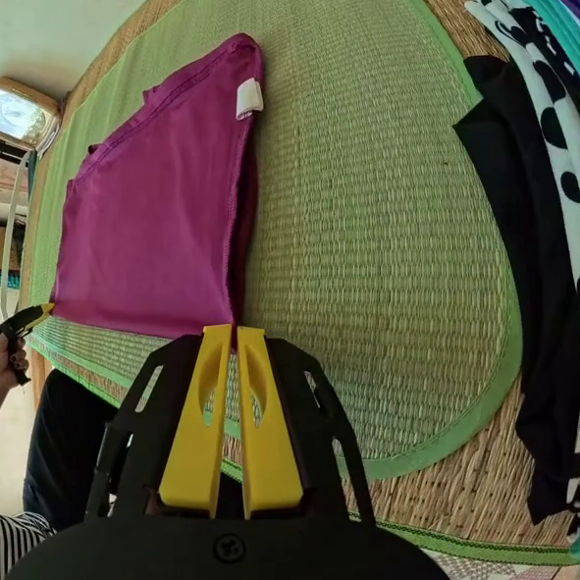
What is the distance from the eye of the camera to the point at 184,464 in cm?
5.6

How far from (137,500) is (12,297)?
3.530 meters

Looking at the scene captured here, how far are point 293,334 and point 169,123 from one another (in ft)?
0.988

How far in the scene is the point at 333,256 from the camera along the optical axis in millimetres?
179

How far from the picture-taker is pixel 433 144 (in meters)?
0.155

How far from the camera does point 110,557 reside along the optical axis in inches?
1.07

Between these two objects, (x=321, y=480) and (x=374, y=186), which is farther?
(x=374, y=186)

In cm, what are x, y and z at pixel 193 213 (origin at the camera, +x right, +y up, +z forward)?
(-8.7, 7.3, 24.3)

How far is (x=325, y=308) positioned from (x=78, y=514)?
54.0 centimetres

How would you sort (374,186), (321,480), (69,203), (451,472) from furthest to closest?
(69,203)
(374,186)
(451,472)
(321,480)

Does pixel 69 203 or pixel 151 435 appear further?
pixel 69 203

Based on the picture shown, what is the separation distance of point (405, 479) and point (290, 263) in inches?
6.18

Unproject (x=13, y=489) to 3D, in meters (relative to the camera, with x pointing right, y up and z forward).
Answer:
(-3.254, -2.318, 1.555)

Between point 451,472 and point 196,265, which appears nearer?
point 451,472

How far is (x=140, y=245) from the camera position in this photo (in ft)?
0.953

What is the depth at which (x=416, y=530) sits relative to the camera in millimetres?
121

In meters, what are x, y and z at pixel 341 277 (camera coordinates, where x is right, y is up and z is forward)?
(0.032, 0.008, 0.174)

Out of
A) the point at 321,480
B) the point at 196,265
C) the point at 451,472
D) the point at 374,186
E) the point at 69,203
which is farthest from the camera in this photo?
the point at 69,203

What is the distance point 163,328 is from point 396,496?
9.55 inches

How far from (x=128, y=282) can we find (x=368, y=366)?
28.6cm

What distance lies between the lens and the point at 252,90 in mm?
220

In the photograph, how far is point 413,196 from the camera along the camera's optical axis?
159mm

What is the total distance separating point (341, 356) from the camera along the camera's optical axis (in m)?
0.165
